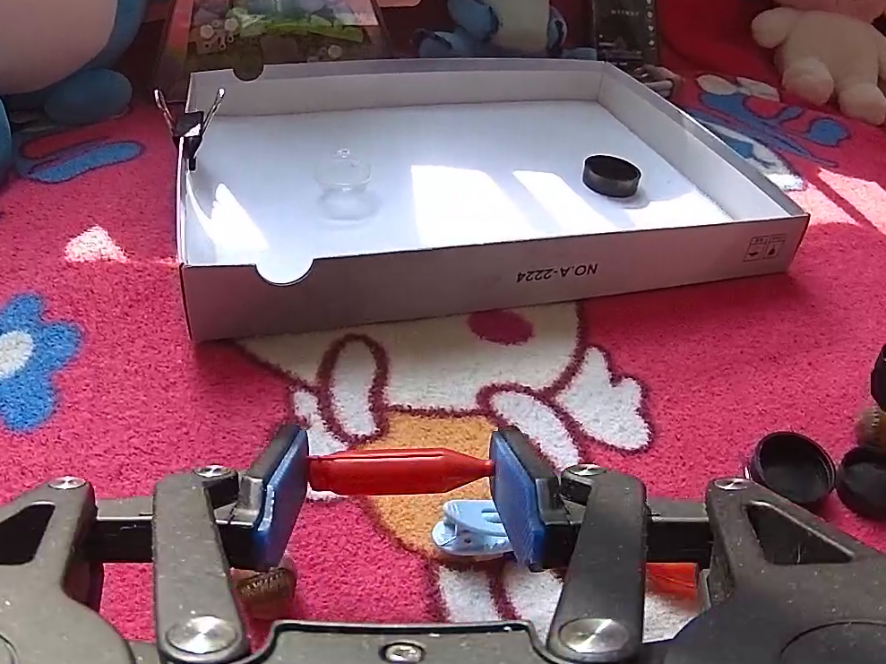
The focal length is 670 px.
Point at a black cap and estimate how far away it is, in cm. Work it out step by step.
Location: (613, 176)
Edge pixels: (583, 169), (639, 184)
Size in the image = √((639 − 583)² + (184 − 169)²) = 58 px
Physical size ≈ 3.3 cm
Depth = focal length × physical size / size in the image = 670 × 3.3 / 58 = 38.1 cm
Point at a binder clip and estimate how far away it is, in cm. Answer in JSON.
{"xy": [191, 127], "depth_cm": 32.8}
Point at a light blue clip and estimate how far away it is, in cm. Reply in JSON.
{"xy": [468, 530], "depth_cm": 17.6}
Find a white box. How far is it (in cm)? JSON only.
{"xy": [497, 286], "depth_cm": 26.8}
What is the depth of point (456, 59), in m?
0.45
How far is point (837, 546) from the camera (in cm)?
7.1
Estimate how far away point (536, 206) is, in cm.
35.0
